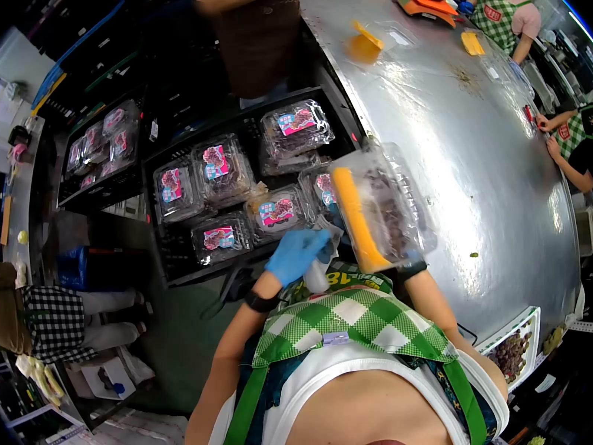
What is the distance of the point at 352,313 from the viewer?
23.7cm

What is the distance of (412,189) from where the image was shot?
26.2 centimetres

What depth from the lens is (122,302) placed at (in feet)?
3.82

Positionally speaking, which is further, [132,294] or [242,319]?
[132,294]

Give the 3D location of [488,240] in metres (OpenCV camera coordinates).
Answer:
(0.562, 0.048, 0.496)

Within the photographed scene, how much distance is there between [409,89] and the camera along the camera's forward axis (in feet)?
1.90

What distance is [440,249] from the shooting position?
1.646 feet

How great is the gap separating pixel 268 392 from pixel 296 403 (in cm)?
2.9

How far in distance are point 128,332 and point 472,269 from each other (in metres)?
1.90

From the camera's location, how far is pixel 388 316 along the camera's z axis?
219 millimetres

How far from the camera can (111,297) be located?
1.05m

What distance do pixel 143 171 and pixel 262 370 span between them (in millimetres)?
636

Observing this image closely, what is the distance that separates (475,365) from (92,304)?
1724 mm

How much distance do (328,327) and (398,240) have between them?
0.13m

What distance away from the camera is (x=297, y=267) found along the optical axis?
31.0 cm

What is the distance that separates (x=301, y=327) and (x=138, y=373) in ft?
5.74

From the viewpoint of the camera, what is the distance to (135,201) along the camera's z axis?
1.13m

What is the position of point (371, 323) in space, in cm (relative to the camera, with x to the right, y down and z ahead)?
(8.0, 10.7, 21.8)

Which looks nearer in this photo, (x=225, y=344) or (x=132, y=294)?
(x=225, y=344)

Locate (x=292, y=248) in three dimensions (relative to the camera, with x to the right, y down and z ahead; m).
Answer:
(-0.005, 0.037, 0.323)
